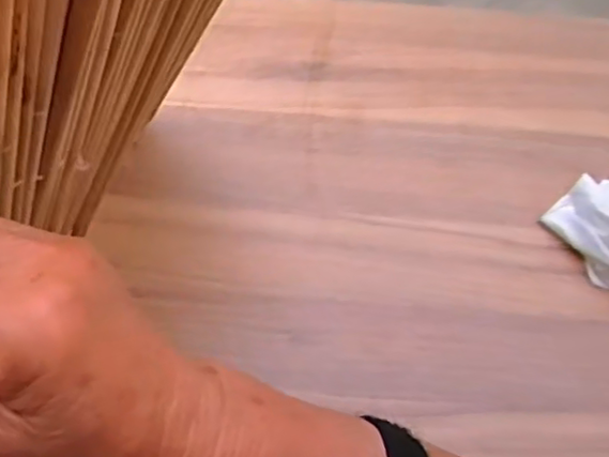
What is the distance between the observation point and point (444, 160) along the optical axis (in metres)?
0.65

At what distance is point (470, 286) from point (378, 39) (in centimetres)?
27.0

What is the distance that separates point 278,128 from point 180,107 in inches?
3.73

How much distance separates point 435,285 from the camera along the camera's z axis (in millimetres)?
612

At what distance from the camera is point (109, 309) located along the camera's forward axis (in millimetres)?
199

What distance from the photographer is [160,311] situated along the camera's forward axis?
0.58 meters

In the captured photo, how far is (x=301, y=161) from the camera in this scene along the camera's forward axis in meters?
0.67

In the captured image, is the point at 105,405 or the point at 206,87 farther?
the point at 206,87

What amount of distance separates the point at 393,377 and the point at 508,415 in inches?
3.67

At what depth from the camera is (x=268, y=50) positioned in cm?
70.1

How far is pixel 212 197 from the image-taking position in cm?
62.4

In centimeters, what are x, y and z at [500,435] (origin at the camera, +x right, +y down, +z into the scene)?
(14.9, 16.0, 57.0)

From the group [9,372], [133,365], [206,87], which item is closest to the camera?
[9,372]

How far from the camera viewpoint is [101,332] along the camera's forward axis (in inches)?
7.56

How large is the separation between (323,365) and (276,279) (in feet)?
0.26

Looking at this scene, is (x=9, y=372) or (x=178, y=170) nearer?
(x=9, y=372)

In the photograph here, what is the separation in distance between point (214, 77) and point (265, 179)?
0.370 ft

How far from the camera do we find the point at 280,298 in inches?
23.25

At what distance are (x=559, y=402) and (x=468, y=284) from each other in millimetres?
115

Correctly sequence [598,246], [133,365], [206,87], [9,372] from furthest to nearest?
[206,87] → [598,246] → [133,365] → [9,372]

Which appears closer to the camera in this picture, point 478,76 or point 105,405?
point 105,405

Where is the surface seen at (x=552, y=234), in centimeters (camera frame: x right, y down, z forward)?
(20.8, 0.6, 63.7)

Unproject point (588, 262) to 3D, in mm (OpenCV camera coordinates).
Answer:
(231, 29, 621)
